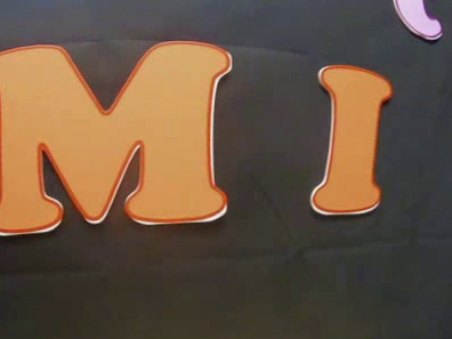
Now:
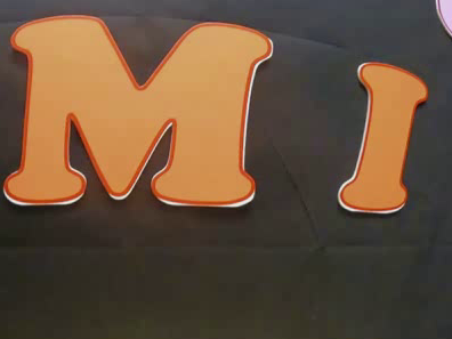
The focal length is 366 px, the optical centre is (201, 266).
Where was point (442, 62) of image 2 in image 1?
[404, 58]
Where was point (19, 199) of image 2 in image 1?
[0, 229]
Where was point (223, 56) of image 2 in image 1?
[183, 74]
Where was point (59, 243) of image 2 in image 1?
[43, 268]
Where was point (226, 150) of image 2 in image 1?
[195, 166]
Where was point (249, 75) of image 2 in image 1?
[210, 91]
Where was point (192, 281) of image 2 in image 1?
[175, 296]
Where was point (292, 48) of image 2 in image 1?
[252, 59]
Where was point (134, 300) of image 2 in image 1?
[121, 318]
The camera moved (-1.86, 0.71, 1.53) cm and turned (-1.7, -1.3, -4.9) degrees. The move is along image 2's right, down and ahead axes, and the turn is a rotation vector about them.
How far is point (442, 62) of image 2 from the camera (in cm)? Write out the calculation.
In image 1: (404, 58)
Lens distortion: too large to triangulate
Estimated depth: about 47.7 cm
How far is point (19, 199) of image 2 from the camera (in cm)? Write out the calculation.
In image 1: (0, 229)
Lens distortion: too large to triangulate
Estimated depth: about 46.8 cm
